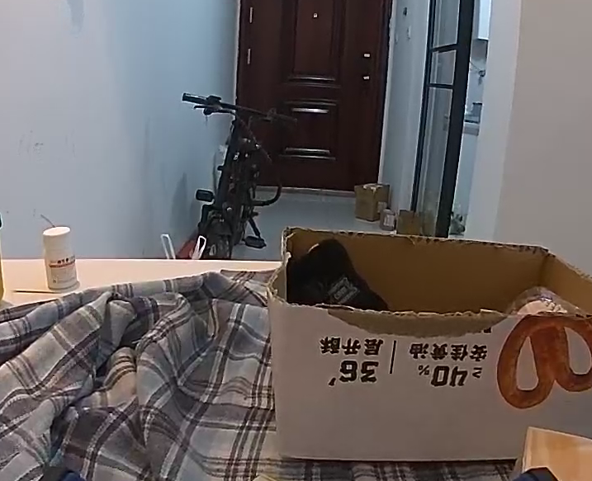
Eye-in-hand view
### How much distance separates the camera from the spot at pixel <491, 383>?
Its depth is about 244 millimeters.

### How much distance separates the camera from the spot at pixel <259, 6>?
Its depth is about 3832 millimeters.

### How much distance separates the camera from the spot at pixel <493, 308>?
Its depth is about 361 millimeters.

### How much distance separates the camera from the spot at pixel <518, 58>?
Its depth is about 1392 millimeters.

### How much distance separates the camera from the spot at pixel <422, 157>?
Its depth is about 3091 millimeters.

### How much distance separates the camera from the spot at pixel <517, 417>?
Its depth is about 248 millimeters.

